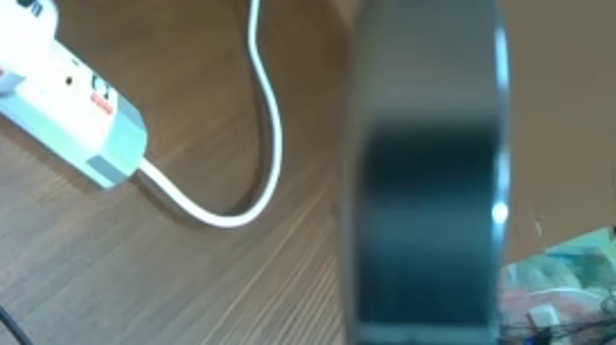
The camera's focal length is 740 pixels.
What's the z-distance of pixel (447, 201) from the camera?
5.0 cm
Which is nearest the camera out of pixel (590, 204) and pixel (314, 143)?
Pixel (314, 143)
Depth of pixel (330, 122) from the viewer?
84.4 cm
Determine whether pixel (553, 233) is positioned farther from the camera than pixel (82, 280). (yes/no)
Yes
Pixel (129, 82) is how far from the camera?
59.7 cm
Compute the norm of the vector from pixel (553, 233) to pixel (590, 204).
6.8 cm
